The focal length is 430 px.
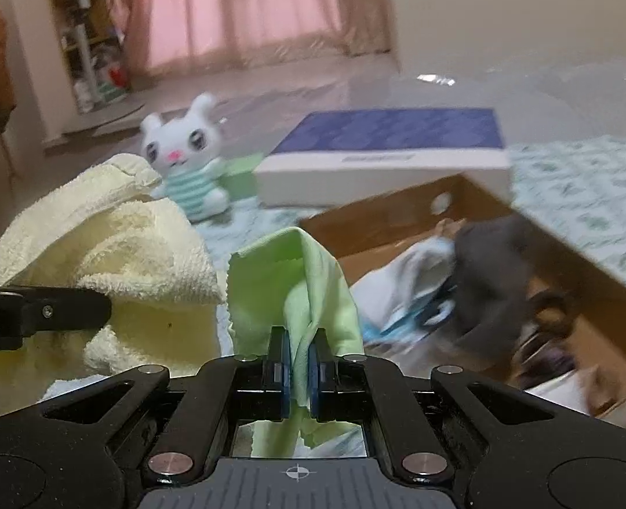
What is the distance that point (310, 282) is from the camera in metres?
0.13

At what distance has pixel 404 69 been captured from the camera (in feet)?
4.22

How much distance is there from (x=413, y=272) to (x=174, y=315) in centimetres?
24.1

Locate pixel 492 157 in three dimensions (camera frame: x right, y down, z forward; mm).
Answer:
(235, -124, 523)

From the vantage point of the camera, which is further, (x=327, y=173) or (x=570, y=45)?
(x=570, y=45)

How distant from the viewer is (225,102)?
1361 mm

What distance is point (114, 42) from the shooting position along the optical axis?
1.96m

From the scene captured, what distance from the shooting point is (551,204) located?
0.51 meters

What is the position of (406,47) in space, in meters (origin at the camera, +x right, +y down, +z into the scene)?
(0.301, -0.652, 1.247)

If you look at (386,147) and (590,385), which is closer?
(590,385)

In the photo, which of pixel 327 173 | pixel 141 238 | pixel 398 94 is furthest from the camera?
pixel 398 94

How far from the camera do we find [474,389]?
83mm

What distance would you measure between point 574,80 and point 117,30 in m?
2.17

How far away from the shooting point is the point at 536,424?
0.212 ft

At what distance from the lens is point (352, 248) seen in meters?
0.49

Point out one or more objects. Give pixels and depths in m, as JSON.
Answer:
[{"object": "open cardboard box", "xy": [606, 292], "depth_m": 0.305}, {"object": "thin light green cloth", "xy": [293, 286], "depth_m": 0.139}]

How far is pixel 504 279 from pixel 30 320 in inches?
11.15

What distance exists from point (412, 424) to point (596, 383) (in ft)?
0.89
